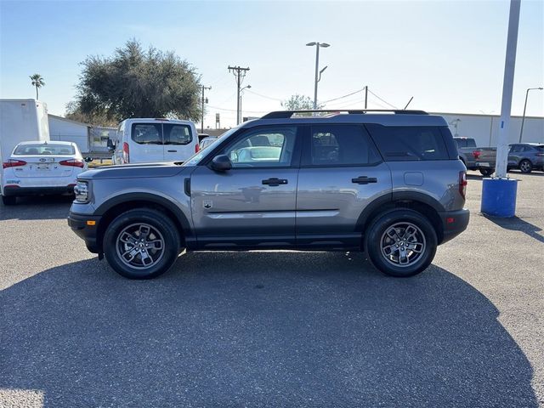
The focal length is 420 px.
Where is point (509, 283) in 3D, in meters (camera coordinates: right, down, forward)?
(2.85, 0.95, 5.10)

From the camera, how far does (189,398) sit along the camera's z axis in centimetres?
282

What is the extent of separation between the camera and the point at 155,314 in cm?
414

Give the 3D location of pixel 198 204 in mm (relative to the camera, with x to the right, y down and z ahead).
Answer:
(-866, 5, 5000)

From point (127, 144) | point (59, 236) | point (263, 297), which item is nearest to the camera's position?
point (263, 297)

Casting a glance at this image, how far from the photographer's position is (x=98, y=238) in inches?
201

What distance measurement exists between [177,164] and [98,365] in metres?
2.89

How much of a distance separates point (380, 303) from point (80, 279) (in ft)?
11.5

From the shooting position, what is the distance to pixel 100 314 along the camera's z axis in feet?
13.5

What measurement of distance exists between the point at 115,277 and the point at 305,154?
2766 millimetres

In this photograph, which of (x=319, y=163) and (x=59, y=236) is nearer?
(x=319, y=163)

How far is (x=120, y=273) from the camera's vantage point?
5.07 m

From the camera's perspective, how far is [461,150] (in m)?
20.8

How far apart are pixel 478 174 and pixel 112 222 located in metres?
20.8

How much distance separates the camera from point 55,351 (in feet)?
11.2

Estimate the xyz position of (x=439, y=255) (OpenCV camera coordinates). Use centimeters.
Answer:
(251, 77, 636)

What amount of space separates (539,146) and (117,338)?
24.5 metres

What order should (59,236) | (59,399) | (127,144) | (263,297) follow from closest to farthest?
1. (59,399)
2. (263,297)
3. (59,236)
4. (127,144)

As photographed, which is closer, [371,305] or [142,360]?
[142,360]

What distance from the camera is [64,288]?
188 inches

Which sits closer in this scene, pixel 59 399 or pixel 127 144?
pixel 59 399

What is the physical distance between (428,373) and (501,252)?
4.18 metres

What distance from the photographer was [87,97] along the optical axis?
31.1 metres
